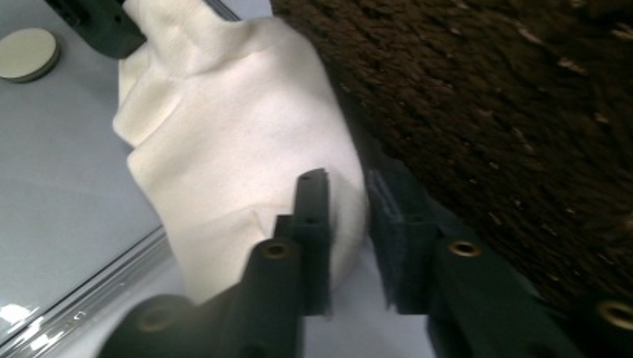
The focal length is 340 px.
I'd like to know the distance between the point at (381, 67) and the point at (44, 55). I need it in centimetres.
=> Just about 18.4 cm.
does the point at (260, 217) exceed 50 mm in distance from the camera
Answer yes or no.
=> yes
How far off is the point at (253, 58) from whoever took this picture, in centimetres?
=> 11.4 cm from the camera.
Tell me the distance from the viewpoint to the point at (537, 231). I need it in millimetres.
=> 105 mm, roughly.
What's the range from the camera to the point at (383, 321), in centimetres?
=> I'd estimate 12.5 cm.
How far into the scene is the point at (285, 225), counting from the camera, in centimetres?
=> Close to 8.1 cm.
